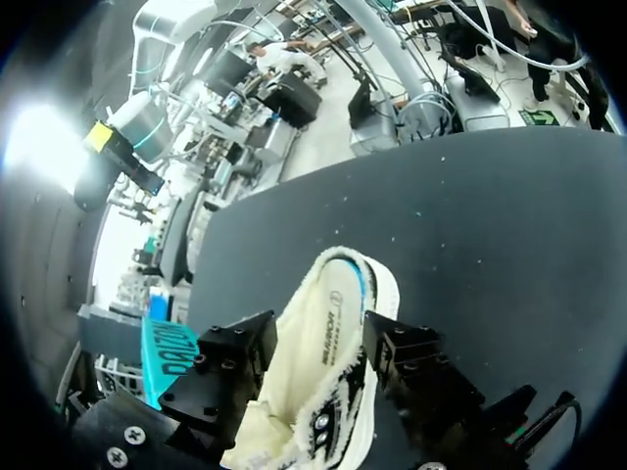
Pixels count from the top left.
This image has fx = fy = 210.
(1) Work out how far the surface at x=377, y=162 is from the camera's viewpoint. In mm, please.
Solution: 234 mm
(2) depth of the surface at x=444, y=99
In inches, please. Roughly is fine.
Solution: 25 in
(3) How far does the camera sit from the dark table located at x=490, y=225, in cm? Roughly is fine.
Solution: 13 cm
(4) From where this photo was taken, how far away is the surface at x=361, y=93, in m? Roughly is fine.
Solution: 0.78 m
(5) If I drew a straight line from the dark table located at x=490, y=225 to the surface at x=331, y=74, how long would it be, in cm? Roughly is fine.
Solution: 299 cm
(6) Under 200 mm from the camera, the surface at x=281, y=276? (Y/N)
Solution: N
